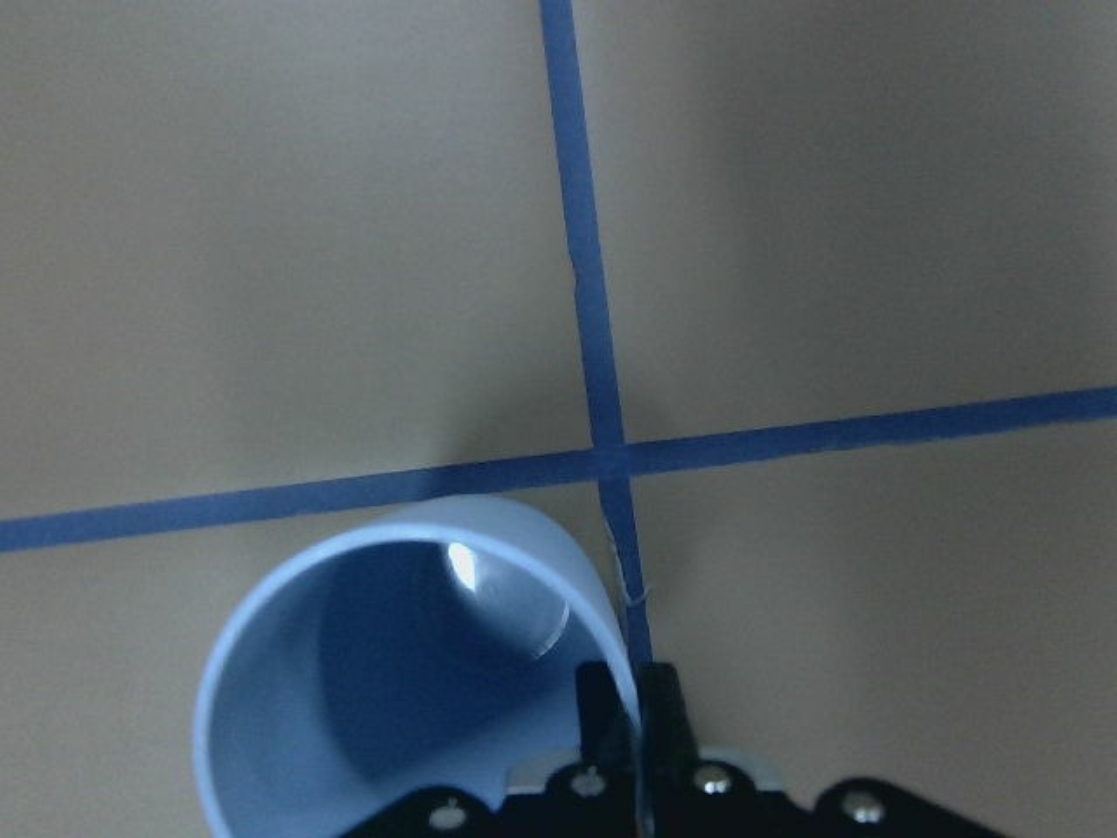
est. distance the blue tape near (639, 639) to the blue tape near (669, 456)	6.0 cm
